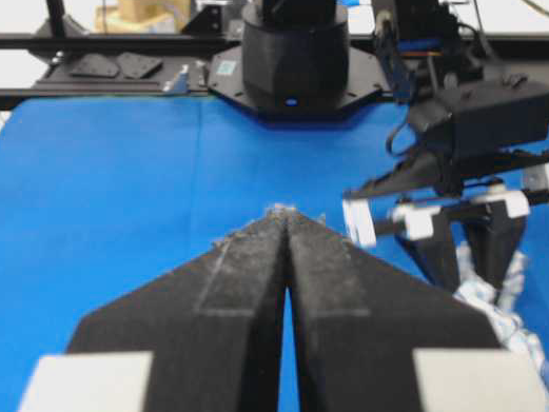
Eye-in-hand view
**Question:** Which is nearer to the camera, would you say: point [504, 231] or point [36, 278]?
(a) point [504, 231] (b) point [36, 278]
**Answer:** (a)

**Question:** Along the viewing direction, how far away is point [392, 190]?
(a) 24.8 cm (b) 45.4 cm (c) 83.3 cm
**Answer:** (b)

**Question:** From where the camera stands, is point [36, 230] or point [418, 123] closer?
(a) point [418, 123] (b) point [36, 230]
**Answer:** (a)

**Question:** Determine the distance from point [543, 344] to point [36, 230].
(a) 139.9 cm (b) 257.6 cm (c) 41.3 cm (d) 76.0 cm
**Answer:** (c)

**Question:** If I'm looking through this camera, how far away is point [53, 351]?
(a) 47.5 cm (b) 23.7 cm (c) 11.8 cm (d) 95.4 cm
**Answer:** (a)

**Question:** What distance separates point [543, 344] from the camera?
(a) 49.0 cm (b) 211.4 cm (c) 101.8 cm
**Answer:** (a)

